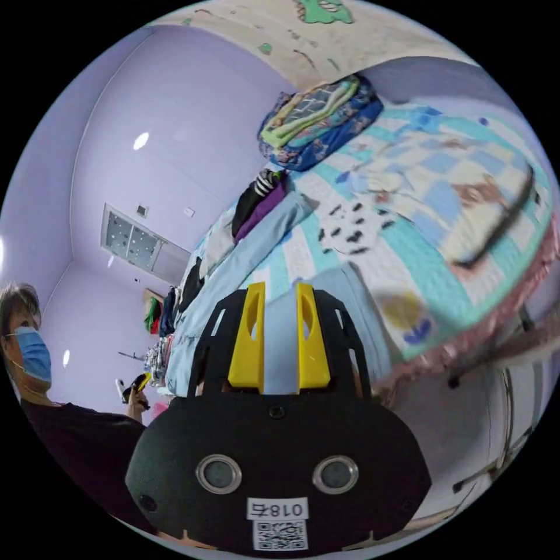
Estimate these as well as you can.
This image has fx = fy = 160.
What's the distance to point x=284, y=290 from the camera position? Tell me briefly. Somewhere near 38.5 centimeters.
How far apart, point to point, are point x=297, y=217 and point x=367, y=169? Tell me briefly. Close to 24.0 centimeters.
depth from camera for point x=258, y=153
Tell me briefly. Point x=258, y=153 sits about 114.4 centimeters away.
Between point x=318, y=207 and point x=297, y=175, what's closest to the camera? Tell me briefly. The closer one is point x=318, y=207.
Distance from camera: which is greater, point x=367, y=169 or point x=297, y=217? Tell me briefly. It would be point x=297, y=217.
